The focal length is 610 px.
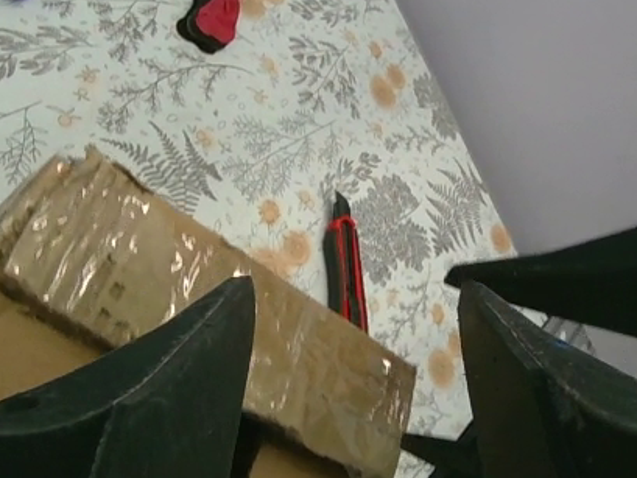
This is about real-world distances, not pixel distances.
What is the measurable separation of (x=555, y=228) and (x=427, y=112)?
0.230 metres

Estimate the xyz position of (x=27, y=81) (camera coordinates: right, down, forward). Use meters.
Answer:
(-0.194, -0.105, 0.417)

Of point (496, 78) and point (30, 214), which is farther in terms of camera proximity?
point (496, 78)

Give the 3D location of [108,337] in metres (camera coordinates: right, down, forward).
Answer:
(-0.060, 0.028, 0.180)

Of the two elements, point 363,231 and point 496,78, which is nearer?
point 363,231

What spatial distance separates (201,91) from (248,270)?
32.7 cm

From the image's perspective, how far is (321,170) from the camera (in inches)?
22.70

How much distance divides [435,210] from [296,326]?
1.553 feet

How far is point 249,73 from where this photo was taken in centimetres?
55.0

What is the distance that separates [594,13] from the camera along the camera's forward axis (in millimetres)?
650

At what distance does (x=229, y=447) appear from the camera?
128mm

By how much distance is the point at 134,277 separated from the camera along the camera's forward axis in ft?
0.623

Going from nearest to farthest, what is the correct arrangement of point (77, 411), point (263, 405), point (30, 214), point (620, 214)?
point (77, 411) < point (30, 214) < point (263, 405) < point (620, 214)

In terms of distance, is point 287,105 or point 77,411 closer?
point 77,411

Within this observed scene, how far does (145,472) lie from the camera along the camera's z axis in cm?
8.0

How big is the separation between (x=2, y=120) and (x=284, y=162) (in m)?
0.227

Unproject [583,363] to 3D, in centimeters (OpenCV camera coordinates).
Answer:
(4.0, 1.9, 9.0)

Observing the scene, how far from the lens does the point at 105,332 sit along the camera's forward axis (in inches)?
7.07

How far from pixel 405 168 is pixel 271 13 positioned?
21.3 cm

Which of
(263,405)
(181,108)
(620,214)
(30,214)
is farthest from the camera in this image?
(620,214)

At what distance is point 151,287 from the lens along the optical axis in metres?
0.193

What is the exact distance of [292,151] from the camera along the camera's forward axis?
1.831 ft

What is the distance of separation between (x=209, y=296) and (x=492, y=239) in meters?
0.656
